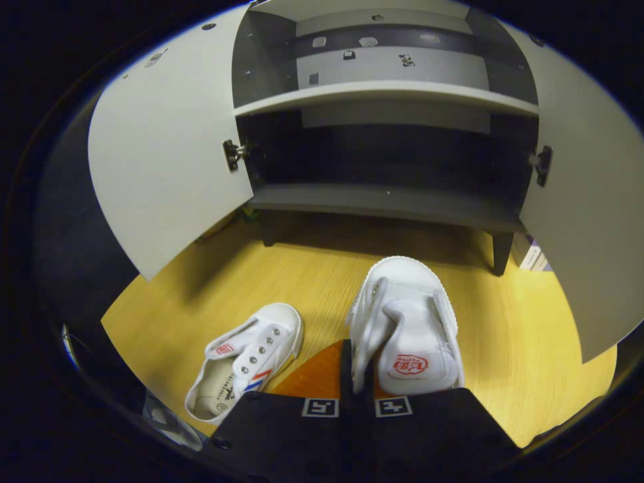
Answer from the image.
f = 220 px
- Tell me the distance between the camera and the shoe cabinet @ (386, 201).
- It's 30.1 centimetres away.
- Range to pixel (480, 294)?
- The depth is 26.3 centimetres.
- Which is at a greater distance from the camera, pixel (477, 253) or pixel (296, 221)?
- Pixel (296, 221).
